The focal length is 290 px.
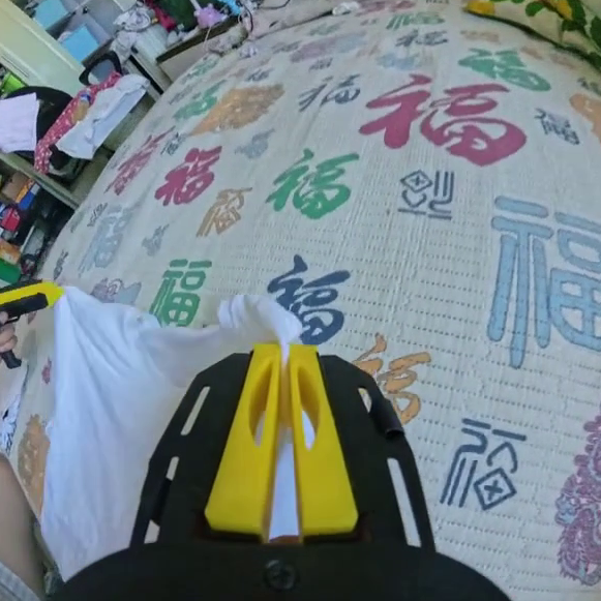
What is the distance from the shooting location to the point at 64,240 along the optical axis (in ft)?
2.141

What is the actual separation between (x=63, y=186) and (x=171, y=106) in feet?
6.075

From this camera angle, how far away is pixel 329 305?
0.873 feet

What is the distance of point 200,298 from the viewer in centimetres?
32.9

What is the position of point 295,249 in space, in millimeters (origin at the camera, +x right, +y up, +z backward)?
(-5, 53, -307)

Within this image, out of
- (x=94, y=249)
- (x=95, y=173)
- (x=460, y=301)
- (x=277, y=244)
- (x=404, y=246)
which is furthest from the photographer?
(x=95, y=173)

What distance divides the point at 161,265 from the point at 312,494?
0.398m

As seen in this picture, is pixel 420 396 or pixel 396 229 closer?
pixel 420 396

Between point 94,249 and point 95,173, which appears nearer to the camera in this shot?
point 94,249

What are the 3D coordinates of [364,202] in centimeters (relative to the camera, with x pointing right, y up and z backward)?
(6.7, 10.5, -30.3)

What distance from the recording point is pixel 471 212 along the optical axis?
0.839 ft

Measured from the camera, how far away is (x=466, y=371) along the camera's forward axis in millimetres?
202

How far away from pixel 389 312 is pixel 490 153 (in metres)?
0.234

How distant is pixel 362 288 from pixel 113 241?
0.485 m

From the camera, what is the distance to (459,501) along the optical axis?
16.2 cm

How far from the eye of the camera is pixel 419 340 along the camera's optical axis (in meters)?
0.225

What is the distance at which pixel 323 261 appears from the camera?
289 mm

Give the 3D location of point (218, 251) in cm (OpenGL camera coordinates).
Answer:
(-9.9, 6.1, -35.0)

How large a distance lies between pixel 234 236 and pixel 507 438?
1.131 ft

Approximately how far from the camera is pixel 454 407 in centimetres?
19.4

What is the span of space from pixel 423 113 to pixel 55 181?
2497mm

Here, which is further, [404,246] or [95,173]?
[95,173]

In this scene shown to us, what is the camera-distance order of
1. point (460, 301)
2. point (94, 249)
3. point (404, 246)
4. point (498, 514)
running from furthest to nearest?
point (94, 249) → point (404, 246) → point (460, 301) → point (498, 514)
